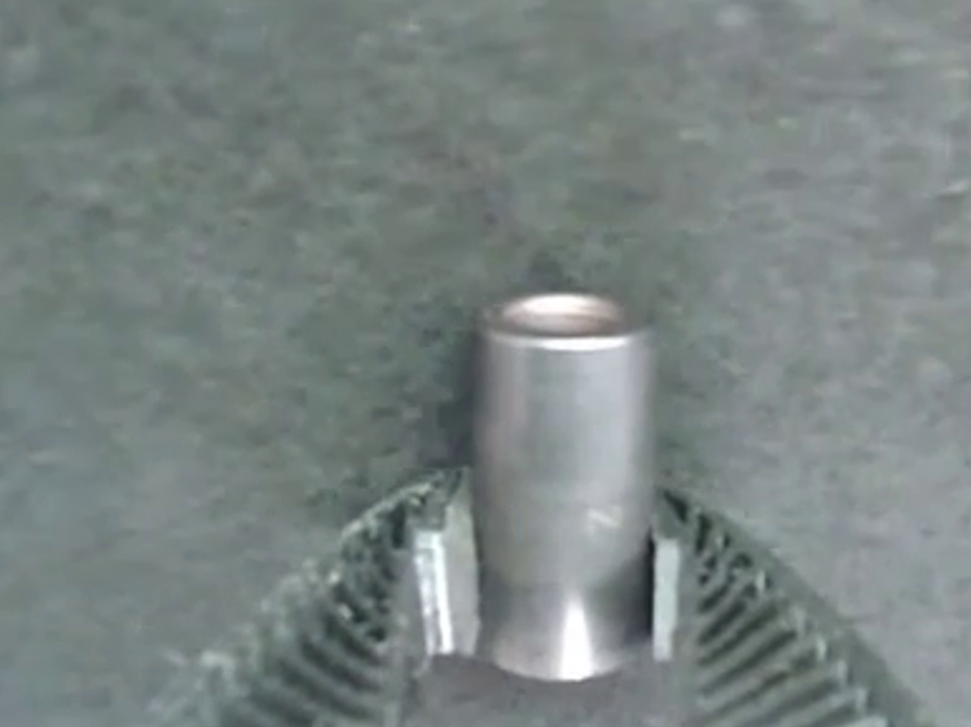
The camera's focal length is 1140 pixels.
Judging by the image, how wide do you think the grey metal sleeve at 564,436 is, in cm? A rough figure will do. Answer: 2 centimetres
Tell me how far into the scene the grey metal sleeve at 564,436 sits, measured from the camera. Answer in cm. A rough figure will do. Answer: 12 centimetres
